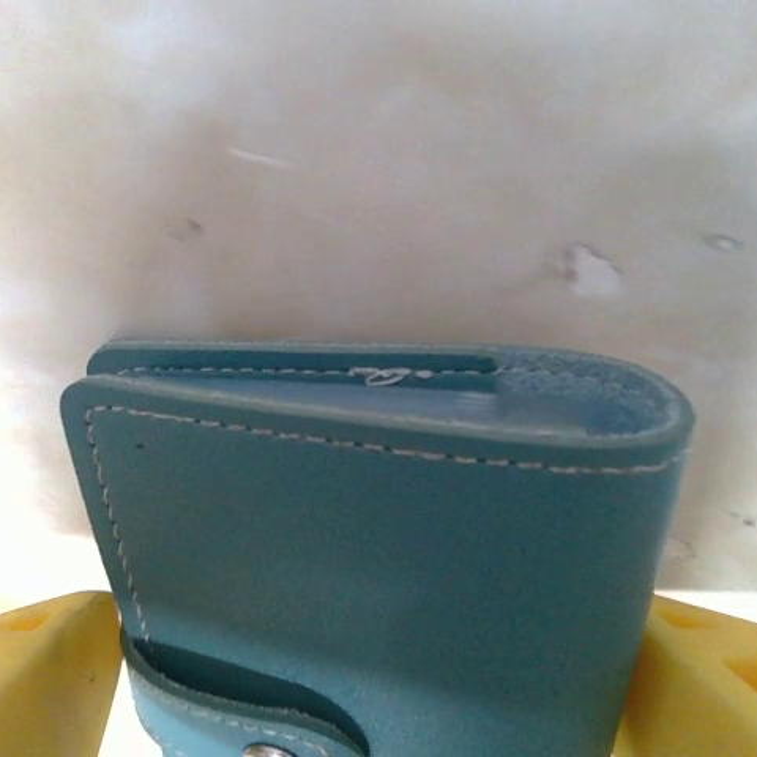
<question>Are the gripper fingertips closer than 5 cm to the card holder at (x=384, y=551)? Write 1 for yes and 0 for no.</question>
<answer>1</answer>
